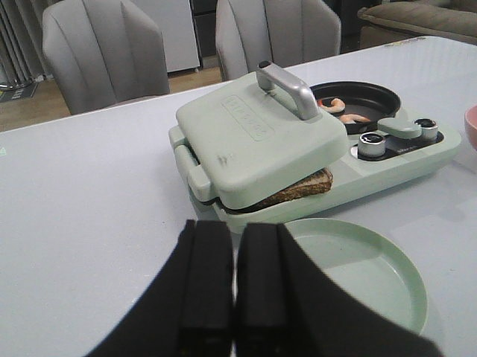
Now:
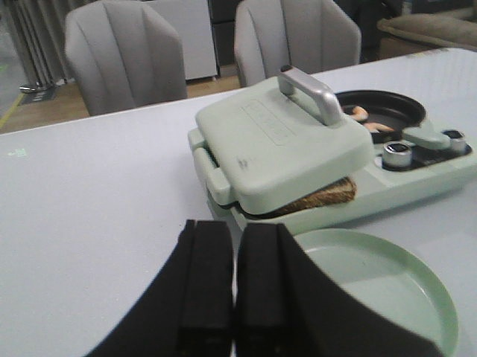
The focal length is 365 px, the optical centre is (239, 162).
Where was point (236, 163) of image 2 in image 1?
[216, 160]
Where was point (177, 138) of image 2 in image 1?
[159, 134]
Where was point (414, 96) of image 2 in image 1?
[390, 85]
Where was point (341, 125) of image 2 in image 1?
[317, 119]
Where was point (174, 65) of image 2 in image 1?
[156, 58]
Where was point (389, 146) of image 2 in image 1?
[364, 136]
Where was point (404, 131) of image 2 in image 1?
[379, 122]
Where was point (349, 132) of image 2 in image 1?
[325, 126]
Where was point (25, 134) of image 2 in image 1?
[6, 135]
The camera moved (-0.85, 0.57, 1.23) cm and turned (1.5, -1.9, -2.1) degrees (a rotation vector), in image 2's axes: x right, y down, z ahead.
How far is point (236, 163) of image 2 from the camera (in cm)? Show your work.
Same point in image 1: (216, 160)
Lens distortion: small
Without the rotation = (216, 160) rotated by (-1.5, 1.9, 2.1) degrees = (228, 169)
Parallax in x = 228 - 236 = -8 px, too small to triangulate
Depth by eye: about 42.3 cm
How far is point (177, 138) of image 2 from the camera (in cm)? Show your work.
Same point in image 1: (159, 134)
Lens distortion: small
Without the rotation = (159, 134) rotated by (-1.5, 1.9, 2.1) degrees = (173, 141)
Parallax in x = 173 - 177 = -4 px, too small to triangulate
Depth by eye: about 72.2 cm
